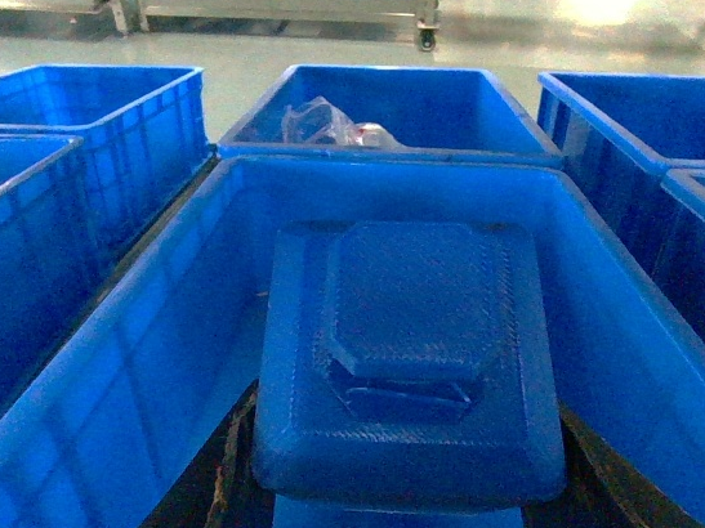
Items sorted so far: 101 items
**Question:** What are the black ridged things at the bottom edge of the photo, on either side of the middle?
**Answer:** They look like the fingers of the gripper.

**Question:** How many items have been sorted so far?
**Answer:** 101 items have been sorted so far.

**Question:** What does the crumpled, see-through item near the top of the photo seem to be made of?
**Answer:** It seems to be made of thin clear plastic.

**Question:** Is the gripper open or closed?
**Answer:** Open, around a blue object

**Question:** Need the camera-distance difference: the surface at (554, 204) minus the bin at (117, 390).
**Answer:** Approximately 19.0 cm.

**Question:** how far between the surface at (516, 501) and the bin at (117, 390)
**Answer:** Approximately 26.2 cm.

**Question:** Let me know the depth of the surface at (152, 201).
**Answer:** Approximately 77.6 cm.

